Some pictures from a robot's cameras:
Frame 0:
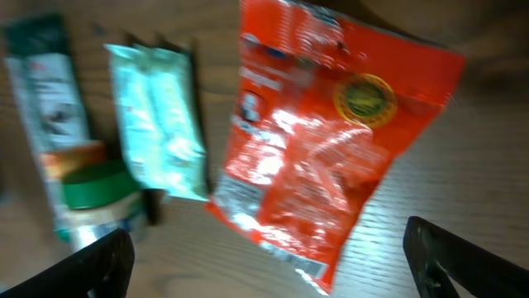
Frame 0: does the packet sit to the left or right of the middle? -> left
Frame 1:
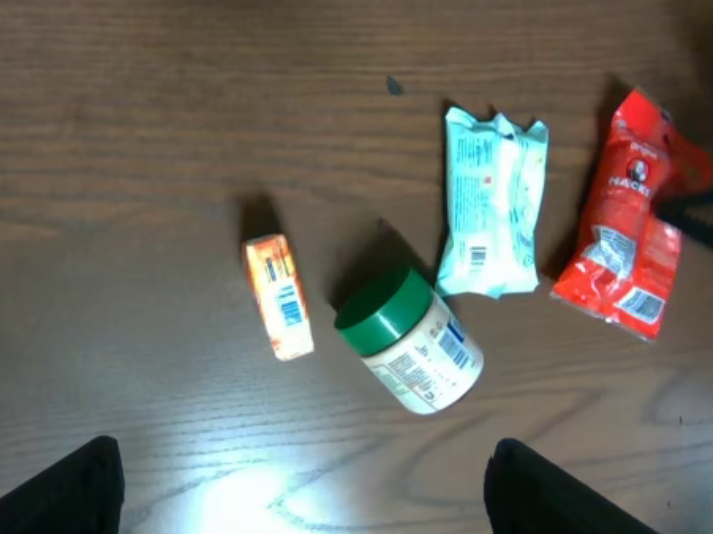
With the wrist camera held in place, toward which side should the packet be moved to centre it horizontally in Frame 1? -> left
